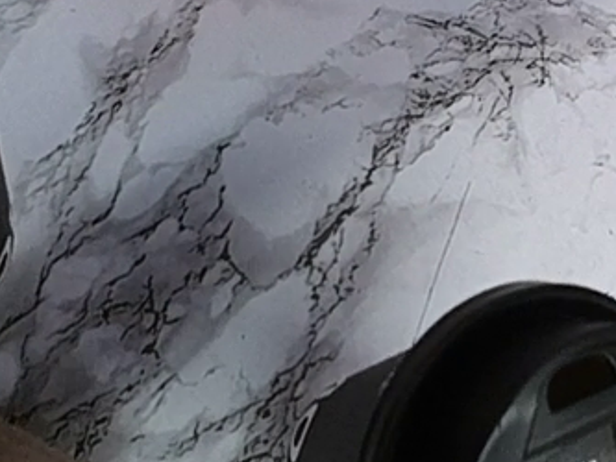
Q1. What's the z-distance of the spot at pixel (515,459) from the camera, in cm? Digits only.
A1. 9.3

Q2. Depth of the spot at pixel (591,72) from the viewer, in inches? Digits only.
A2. 11.7

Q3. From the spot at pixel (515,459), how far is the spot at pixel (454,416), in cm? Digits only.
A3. 1.3

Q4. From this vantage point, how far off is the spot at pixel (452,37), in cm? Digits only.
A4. 27.3

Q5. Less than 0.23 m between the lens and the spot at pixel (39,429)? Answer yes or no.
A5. Yes

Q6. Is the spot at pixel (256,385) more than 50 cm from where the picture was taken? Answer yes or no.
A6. No

